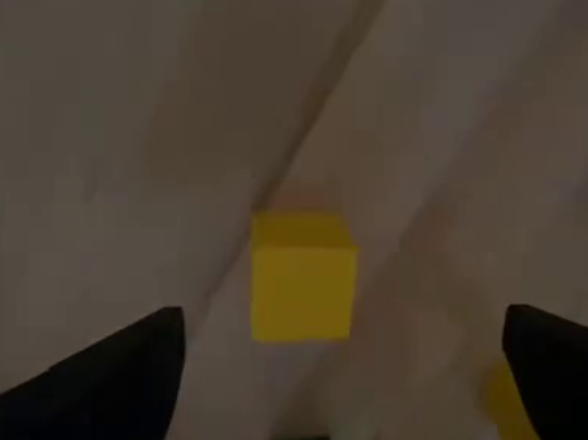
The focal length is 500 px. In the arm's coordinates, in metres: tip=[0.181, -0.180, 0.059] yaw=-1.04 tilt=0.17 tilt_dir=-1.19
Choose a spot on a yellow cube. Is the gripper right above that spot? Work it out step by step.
Yellow cube: at (305, 251)
Going straight down, the gripper lands at: (322, 267)
Gap right in the picture ~ -0.005 m
Gap up in the picture ~ 0.005 m
Picture right, in the arm's axes = (cos(yaw), sin(yaw)) = (cos(-1.04), sin(-1.04)) = (0.506, -0.862)
Picture up, in the arm's axes = (-sin(yaw), cos(yaw)) = (0.862, 0.506)
Move = gap right * picture right + gap up * picture up = -0.005 * (0.506, -0.862) + 0.005 * (0.862, 0.506) = (0.002, 0.007) m
Target = tip + move = (0.181, -0.180) + (0.002, 0.007) = (0.183, -0.173) m
Length of the move = sqrt(0.002**2 + 0.007**2) = 0.007 m
Lined up (within 0.02 m)? 0.007 < 0.02, so yes
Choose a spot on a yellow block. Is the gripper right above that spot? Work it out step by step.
Yellow block: at (504, 400)
Going straight down, the gripper lands at: (322, 267)
Gap right in the picture ~ 0.076 m
Gap up in the picture ~ -0.071 m
Picture right, in the arm's axes = (cos(yaw), sin(yaw)) = (cos(-1.04), sin(-1.04)) = (0.506, -0.862)
Picture up, in the arm's axes = (-sin(yaw), cos(yaw)) = (0.862, 0.506)
Move = gap right * picture right + gap up * picture up = 0.076 * (0.506, -0.862) + (-0.071) * (0.862, 0.506) = (-0.023, -0.101) m
Target = tip + move = (0.181, -0.180) + (-0.023, -0.101) = (0.158, -0.281) m
Length of the move = sqrt((-0.023)**2 + (-0.101)**2) = 0.104 m
Lined up (within 0.02 m)? 0.104 >= 0.02, so no
